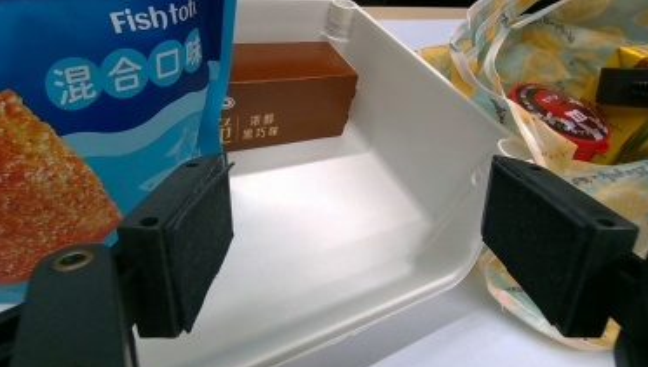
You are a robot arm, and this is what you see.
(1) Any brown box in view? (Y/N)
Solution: Y.
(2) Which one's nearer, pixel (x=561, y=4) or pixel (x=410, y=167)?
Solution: Pixel (x=410, y=167).
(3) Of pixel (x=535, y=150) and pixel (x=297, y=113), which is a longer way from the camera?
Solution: Pixel (x=297, y=113).
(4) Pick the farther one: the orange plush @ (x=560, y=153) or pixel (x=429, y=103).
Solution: Not in view.
